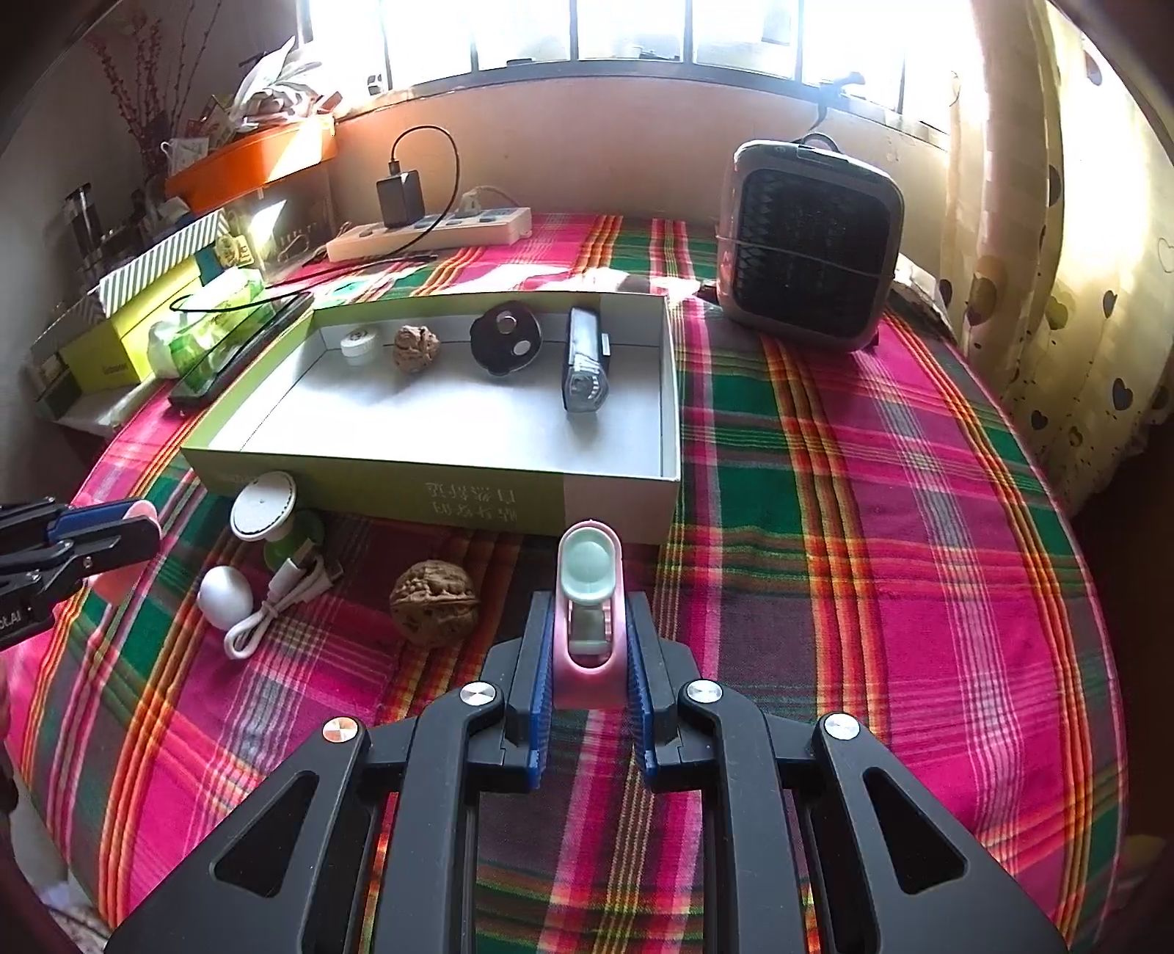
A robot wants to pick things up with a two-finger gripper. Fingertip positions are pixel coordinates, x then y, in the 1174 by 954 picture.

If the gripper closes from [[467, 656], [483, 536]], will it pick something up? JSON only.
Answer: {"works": false, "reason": "blocked"}

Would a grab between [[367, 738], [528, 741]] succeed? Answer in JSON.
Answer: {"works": false, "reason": "misses"}

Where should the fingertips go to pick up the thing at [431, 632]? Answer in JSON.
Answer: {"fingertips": [[379, 655], [503, 578]]}

